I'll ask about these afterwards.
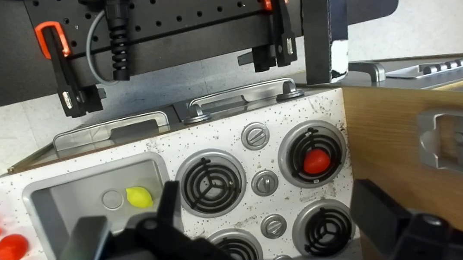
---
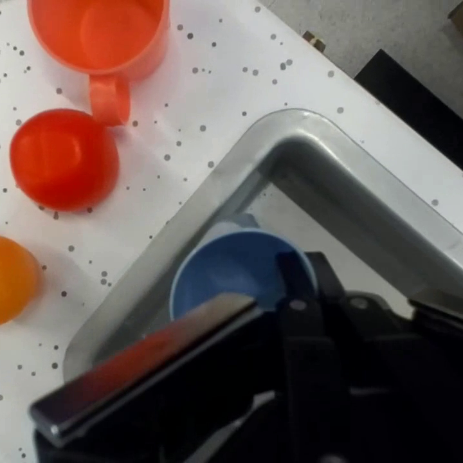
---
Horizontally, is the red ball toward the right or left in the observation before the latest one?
right
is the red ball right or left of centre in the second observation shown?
left
